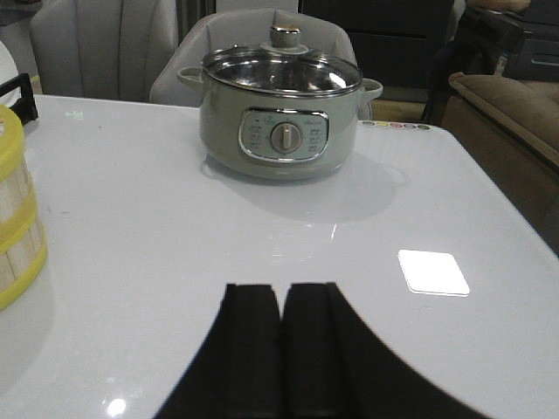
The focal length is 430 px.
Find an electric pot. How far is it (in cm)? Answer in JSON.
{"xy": [282, 100], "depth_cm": 55.1}
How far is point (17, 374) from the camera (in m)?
0.343
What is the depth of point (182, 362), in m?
0.365
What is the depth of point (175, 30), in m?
1.311
